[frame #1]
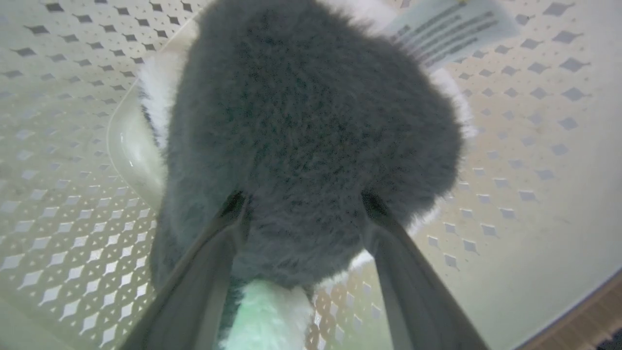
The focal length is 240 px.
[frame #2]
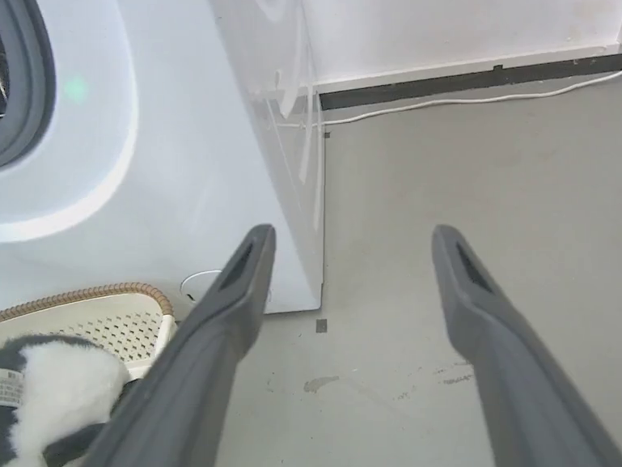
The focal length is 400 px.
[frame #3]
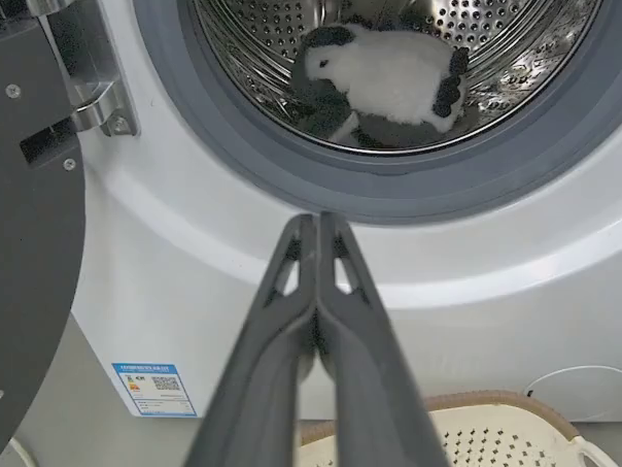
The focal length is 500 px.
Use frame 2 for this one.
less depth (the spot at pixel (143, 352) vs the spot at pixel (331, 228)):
spot at pixel (143, 352)
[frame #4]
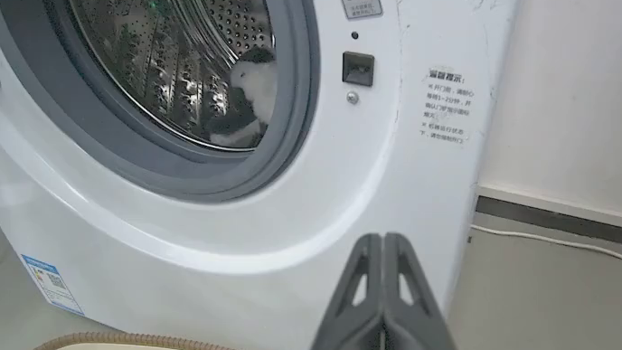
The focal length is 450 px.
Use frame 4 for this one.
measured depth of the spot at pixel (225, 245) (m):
0.503
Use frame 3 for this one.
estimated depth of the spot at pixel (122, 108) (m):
0.376
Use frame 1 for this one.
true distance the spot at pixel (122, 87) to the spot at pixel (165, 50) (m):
0.045
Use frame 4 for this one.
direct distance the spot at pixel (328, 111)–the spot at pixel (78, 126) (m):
0.298
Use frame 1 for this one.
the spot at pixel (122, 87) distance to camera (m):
0.180
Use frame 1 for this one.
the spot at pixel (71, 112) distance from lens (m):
0.166
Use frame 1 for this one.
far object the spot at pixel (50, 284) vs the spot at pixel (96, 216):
spot at pixel (96, 216)
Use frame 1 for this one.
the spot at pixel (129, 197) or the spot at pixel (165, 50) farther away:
spot at pixel (129, 197)
